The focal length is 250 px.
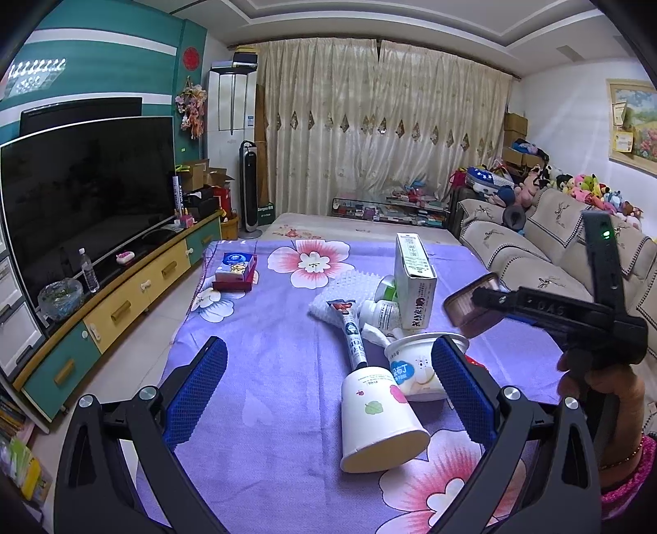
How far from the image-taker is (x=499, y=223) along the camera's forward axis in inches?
73.19

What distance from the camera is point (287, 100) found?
2371 mm

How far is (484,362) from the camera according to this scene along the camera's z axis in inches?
11.15

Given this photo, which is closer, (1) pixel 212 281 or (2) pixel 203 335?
(2) pixel 203 335

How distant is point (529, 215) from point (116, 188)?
3.28 metres

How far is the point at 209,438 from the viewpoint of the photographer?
185mm

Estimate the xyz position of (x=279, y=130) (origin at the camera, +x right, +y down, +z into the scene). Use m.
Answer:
(-0.540, -1.610, 2.543)

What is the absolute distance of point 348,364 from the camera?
28.9 centimetres

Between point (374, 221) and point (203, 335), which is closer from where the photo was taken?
point (203, 335)

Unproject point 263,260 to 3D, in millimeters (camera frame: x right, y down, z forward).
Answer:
(-128, -20, 500)

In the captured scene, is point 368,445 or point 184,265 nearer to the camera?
point 368,445

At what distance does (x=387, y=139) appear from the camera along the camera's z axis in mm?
2530

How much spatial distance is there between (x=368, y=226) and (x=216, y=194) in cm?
146.8

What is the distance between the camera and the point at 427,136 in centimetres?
241.1

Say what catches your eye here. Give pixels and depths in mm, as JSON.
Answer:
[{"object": "purple flowered cloth", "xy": [267, 370], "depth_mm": 273}, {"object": "yoghurt cup", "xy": [415, 370], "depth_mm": 209}, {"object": "tissue box", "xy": [236, 269], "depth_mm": 411}, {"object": "low cabinet", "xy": [123, 304], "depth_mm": 1058}, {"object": "toothpaste tube", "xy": [353, 337], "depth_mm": 274}, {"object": "white pill bottle", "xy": [380, 314], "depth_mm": 313}]

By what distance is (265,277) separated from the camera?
0.45 metres

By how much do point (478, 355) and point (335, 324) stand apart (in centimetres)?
21.2

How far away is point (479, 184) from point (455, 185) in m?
0.44
